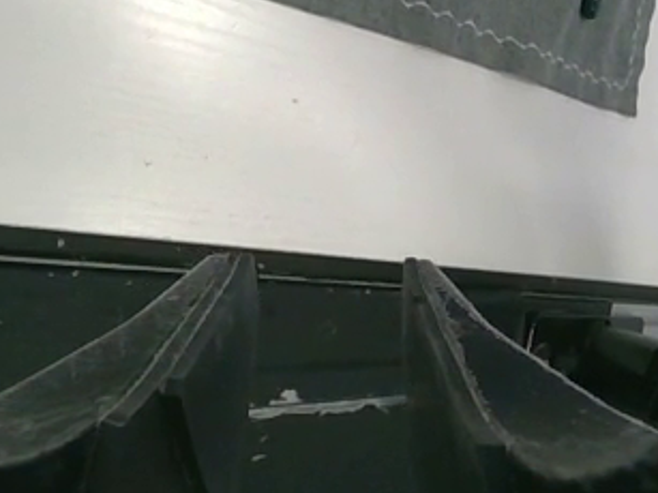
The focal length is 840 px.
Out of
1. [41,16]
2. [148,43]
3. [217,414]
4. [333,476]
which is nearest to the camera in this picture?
[217,414]

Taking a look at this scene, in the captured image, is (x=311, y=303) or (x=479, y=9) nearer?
(x=311, y=303)

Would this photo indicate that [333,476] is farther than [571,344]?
No

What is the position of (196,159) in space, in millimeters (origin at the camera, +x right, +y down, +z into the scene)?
(-56, -37, 355)

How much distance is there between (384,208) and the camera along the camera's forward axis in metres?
0.453

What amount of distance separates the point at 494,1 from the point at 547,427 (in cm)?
44.6

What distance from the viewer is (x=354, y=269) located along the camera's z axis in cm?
44.6

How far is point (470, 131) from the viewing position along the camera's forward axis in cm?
49.6

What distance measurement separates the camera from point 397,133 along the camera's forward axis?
0.448 meters

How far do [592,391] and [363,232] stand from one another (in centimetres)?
27.8

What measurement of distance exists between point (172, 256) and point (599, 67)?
14.77 inches

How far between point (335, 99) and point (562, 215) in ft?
0.841

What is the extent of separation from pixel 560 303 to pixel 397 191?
0.228m

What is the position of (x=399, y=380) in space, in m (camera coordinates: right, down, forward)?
(0.041, 0.077, 0.494)

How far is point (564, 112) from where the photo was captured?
22.48 inches

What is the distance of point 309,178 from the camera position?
1.335 ft

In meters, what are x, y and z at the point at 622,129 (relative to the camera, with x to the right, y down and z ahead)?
(0.230, -0.091, 0.644)

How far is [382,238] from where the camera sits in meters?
0.457

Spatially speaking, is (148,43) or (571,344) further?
(571,344)

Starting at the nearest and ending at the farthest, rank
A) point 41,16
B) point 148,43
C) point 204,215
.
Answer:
point 41,16
point 148,43
point 204,215

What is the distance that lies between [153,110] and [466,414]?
0.907 feet

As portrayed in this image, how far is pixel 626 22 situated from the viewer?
610 mm

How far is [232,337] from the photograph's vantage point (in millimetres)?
122
